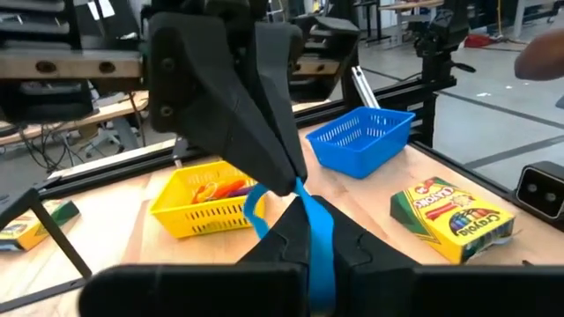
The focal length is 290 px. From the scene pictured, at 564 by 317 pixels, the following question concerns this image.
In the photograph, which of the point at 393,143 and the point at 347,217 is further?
the point at 393,143

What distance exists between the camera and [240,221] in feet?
1.231

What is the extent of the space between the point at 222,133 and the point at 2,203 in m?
0.290

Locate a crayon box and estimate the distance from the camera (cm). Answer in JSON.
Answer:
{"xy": [451, 218], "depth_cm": 29.1}

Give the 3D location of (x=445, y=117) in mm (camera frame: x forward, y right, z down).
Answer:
(2510, 1427, -387)

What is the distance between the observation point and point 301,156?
114 millimetres

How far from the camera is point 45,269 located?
394 millimetres

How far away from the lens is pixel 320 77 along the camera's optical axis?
201 mm

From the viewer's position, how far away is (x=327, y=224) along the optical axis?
80mm

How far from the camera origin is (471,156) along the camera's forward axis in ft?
6.252

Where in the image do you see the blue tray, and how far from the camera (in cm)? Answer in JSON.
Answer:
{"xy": [361, 139], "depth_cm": 54.6}

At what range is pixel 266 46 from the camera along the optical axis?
5.28 inches

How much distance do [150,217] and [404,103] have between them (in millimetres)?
609

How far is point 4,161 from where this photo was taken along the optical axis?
337.5 centimetres

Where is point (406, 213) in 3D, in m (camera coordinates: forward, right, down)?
(0.320, 0.138, 0.059)

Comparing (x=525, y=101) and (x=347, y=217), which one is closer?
(x=347, y=217)

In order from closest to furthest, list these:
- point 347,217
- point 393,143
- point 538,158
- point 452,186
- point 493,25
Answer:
1. point 347,217
2. point 452,186
3. point 393,143
4. point 538,158
5. point 493,25

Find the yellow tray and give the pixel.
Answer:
[204,202]

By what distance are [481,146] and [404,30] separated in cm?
393.8

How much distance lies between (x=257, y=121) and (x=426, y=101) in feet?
2.312
